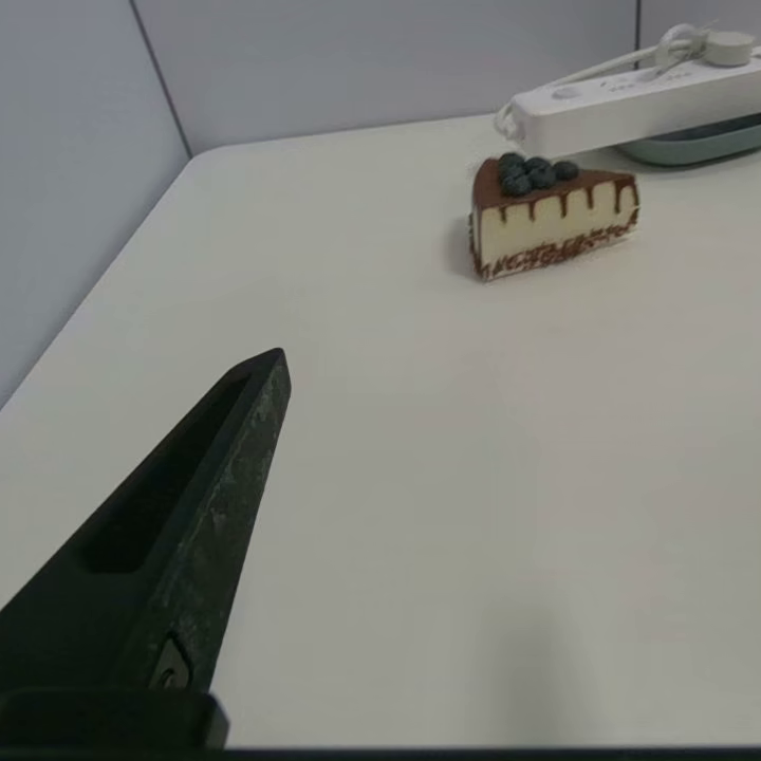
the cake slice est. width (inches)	2.3
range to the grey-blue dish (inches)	18.0
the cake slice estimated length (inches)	3.7
